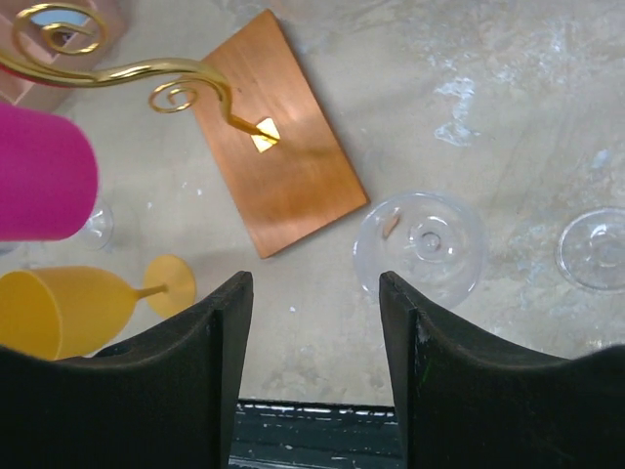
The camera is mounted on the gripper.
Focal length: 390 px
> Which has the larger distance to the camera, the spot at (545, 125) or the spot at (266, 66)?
the spot at (266, 66)
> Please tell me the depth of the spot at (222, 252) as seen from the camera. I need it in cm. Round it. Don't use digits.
forty-two centimetres
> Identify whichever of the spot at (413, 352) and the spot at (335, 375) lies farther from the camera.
the spot at (335, 375)
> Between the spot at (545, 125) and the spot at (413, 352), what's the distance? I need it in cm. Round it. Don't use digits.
twenty-nine centimetres
